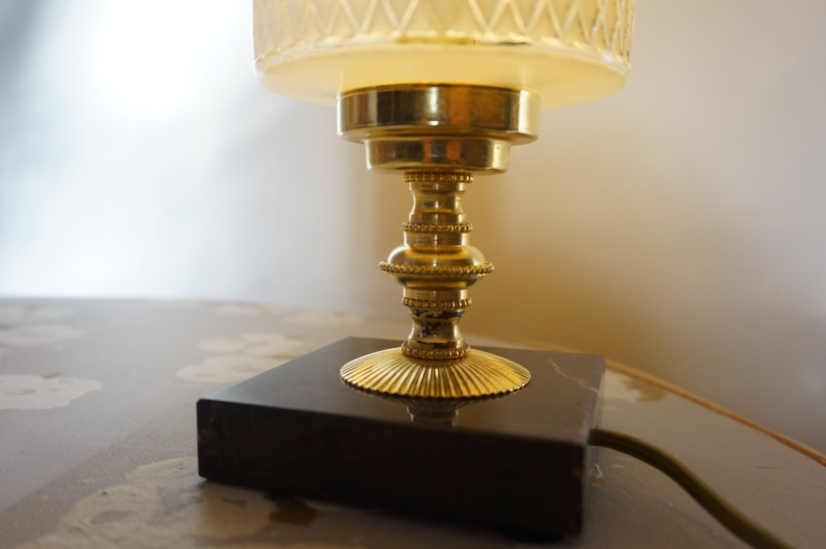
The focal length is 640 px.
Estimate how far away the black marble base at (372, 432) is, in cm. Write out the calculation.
Opposite edges: (197, 402), (586, 458)
True size ≈ 13.0 cm
Apparent size = √((586 − 197)² + (458 − 402)²) = 393 px
Distance = focal length × true size / apparent size = 640 × 13.0 / 393 = 21.2 cm
